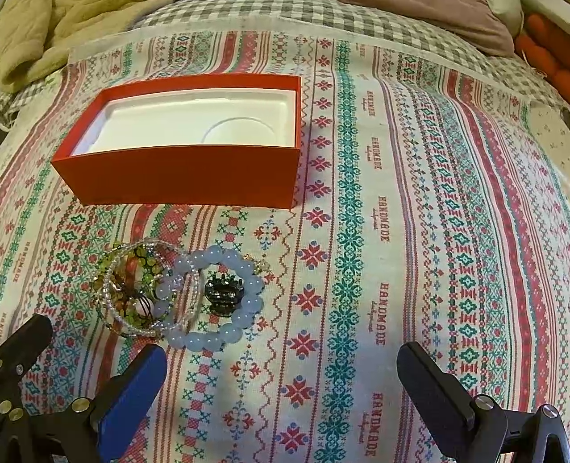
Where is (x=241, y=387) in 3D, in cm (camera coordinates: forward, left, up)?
(13.9, 2.5, -8.9)

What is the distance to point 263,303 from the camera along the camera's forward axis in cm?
16.5

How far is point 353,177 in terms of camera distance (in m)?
0.218

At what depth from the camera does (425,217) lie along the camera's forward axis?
0.197 m

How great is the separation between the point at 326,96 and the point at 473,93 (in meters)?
0.256

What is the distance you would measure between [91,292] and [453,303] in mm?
259

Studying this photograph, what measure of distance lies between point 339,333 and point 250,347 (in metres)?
0.055

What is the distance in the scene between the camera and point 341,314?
0.536 feet

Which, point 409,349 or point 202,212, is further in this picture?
point 202,212

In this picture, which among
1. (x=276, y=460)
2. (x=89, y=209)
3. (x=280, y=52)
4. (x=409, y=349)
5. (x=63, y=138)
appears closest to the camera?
(x=409, y=349)

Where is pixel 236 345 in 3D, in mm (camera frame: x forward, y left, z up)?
(152, 29, -67)

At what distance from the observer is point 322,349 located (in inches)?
5.99

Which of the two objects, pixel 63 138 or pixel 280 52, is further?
pixel 280 52

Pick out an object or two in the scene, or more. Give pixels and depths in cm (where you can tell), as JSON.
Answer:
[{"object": "cream cloth", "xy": [415, 265], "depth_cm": 17.8}, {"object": "rumpled yellowish quilted blanket", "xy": [72, 1]}, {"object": "white moulded insert", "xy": [188, 175], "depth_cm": 17.0}]

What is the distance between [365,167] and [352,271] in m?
0.097

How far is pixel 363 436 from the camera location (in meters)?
0.126

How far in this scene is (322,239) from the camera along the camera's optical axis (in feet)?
0.608

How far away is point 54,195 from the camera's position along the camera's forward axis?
19.6 cm
